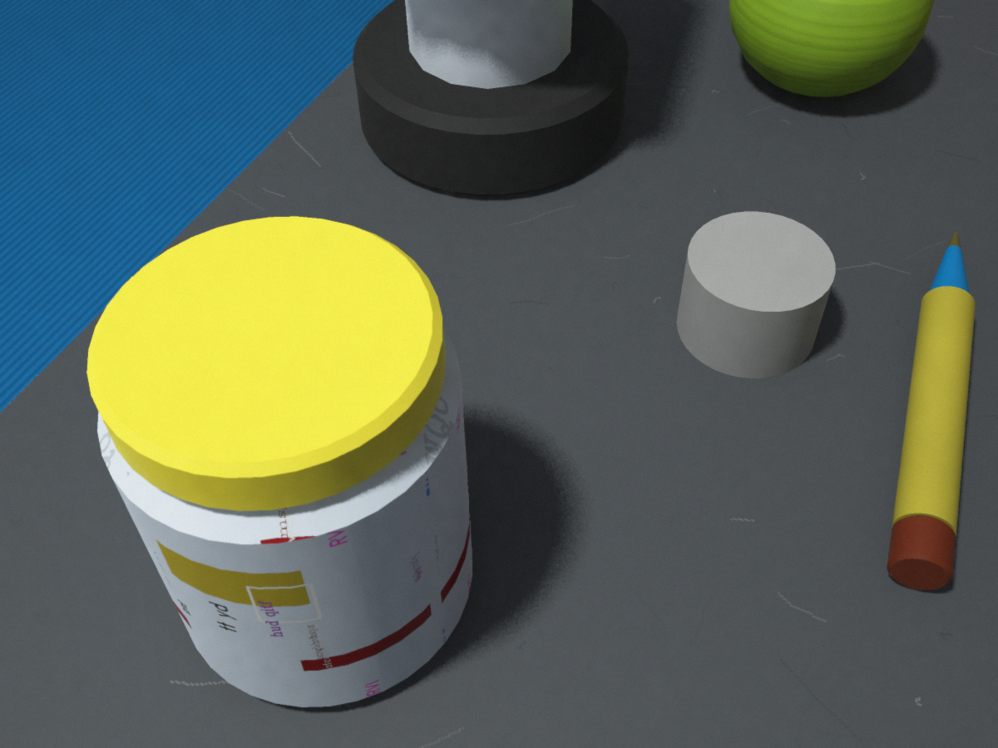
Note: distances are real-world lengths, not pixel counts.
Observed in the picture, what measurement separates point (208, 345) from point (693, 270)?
167 mm

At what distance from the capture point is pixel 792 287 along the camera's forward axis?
0.33 meters

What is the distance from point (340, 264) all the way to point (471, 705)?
0.390 feet

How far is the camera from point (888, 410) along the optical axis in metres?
0.34

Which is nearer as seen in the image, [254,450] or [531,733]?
[254,450]

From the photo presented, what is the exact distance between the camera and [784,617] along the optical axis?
0.29 m

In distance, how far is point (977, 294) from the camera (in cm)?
36.7

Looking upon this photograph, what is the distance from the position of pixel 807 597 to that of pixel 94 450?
0.21 m

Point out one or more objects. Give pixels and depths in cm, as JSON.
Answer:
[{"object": "marker", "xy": [934, 432], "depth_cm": 30.9}]

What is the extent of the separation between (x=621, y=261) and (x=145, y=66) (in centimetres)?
193.0

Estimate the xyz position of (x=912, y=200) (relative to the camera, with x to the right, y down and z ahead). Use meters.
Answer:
(0.153, -0.064, 0.399)

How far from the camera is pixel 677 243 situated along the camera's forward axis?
0.39 metres

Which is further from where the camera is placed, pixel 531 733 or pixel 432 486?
pixel 531 733

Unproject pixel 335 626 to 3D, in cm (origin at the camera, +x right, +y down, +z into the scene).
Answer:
(-3.6, 5.6, 23.9)

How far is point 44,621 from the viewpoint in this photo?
29.1cm

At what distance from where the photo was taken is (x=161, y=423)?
20.5 centimetres

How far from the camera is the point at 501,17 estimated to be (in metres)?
0.37

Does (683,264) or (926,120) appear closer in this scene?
(683,264)
